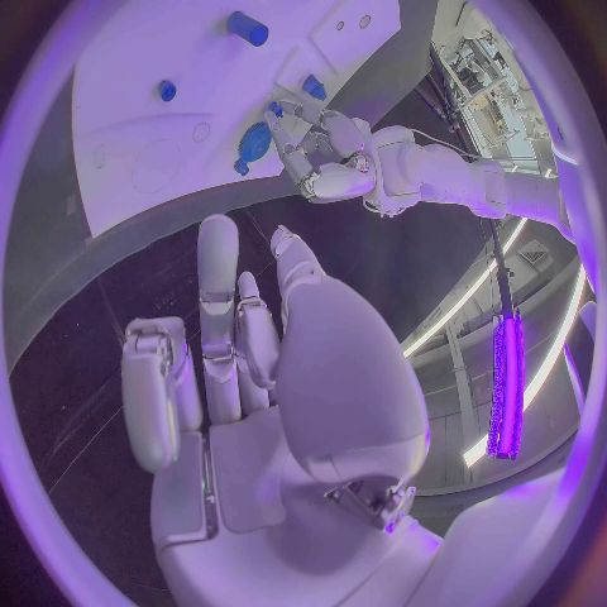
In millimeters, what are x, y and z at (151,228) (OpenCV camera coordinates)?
(-226, -93, 198)

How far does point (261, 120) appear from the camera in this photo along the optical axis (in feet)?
0.657

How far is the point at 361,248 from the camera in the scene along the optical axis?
87.2 centimetres

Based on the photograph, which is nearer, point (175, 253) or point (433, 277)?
point (175, 253)

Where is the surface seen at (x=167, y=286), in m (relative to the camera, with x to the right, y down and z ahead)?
(-0.543, -0.055, 0.595)

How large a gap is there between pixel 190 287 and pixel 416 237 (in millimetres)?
1156

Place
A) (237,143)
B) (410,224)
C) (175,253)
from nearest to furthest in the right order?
(237,143), (175,253), (410,224)

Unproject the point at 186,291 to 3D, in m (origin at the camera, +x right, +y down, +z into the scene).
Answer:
(-0.483, -0.040, 0.655)

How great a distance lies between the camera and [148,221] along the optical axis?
0.184m

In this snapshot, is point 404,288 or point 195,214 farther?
point 404,288

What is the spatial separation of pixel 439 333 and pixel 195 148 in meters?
3.138

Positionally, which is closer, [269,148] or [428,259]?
[269,148]

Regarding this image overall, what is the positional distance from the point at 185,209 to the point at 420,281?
1119 mm

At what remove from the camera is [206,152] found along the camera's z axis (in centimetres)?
18.2

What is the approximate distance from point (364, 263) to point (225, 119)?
0.875 m

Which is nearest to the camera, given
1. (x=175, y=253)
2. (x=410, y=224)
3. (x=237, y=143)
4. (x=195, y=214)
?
(x=237, y=143)

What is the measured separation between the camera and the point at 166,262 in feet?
1.922

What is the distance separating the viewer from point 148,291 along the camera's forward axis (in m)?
0.531

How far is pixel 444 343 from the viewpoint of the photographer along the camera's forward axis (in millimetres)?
2064

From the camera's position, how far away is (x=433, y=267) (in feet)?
2.653

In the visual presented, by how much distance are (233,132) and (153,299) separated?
640 mm

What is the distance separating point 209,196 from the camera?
265 millimetres

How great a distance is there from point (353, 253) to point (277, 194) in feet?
1.797
